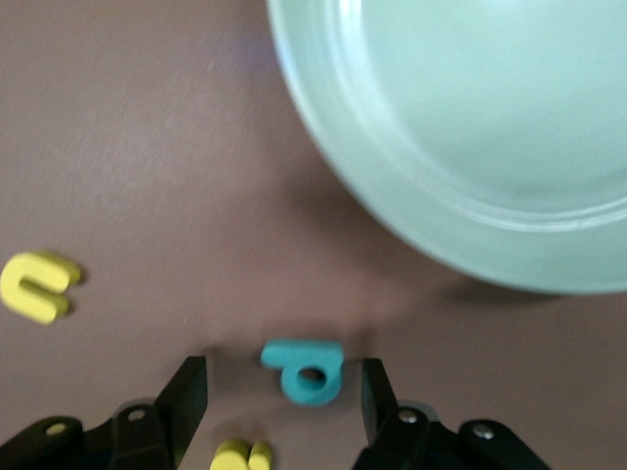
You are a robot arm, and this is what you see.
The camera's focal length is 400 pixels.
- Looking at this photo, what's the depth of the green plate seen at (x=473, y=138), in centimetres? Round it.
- Roughly 14 centimetres.
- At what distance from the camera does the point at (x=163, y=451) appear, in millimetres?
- Depth: 93 millimetres.
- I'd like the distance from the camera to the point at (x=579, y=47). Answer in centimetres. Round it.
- About 14 centimetres.
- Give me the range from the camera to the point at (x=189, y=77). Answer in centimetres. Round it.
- 14 centimetres from the camera.
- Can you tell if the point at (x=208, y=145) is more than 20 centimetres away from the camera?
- No.
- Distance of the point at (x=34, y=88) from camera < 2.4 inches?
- No.
